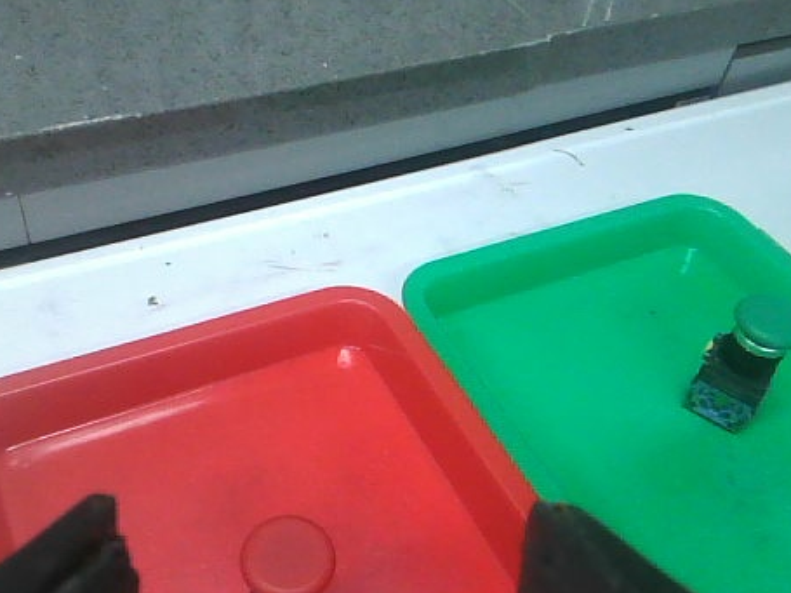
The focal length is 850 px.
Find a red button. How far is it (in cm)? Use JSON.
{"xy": [289, 559], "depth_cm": 33.9}
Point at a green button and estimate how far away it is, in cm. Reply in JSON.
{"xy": [772, 322], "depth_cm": 49.0}
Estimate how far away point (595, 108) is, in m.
0.699
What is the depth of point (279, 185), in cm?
60.8
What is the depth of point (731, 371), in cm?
49.0
